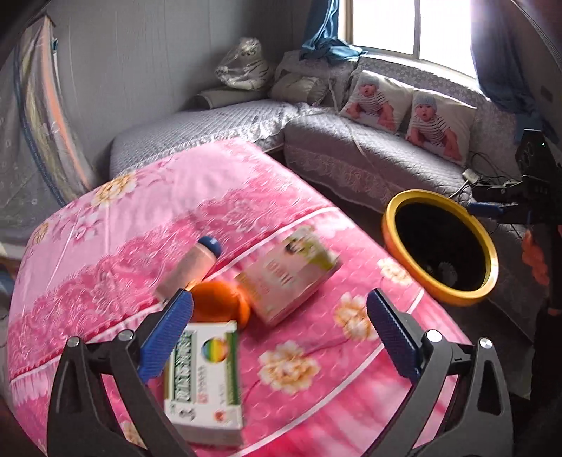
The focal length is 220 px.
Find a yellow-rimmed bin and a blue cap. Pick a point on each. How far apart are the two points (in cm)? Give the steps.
Yellow-rimmed bin: pixel (439, 246), depth ≈ 41.5 cm
Blue cap: pixel (210, 245), depth ≈ 24.3 cm
Offset in the image plane ≈ 46.3 cm
Depth offset = 41.5 - 24.3 = 17.2 cm
Total distance = sqrt(offset in the image plane^2 + depth offset^2) = sqrt(46.3^2 + 17.2^2) = 49.4 cm
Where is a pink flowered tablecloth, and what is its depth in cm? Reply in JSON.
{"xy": [183, 211], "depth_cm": 32.0}
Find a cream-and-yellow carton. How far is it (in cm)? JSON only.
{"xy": [288, 274], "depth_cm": 20.2}
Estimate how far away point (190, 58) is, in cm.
128.0
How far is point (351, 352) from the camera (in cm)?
16.5
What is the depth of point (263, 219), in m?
0.297
